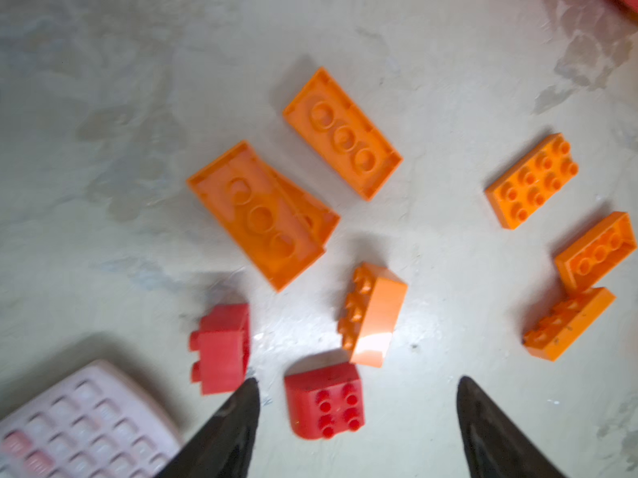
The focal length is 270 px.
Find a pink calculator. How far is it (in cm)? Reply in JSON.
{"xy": [68, 423], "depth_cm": 13.2}
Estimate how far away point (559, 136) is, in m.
0.185
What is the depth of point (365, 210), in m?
0.171
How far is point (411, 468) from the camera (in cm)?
21.1
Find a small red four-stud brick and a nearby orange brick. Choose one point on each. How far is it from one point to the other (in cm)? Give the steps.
Small red four-stud brick: pixel (326, 401), depth ≈ 15.9 cm
Nearby orange brick: pixel (373, 314), depth ≈ 14.9 cm
Gap in the image plane ≈ 5.7 cm
Depth gap = 15.9 − 14.9 = 1.0 cm
Distance = √(gap in the image plane² + depth gap²) = √(5.7² + 1.0²) = 5.8 cm
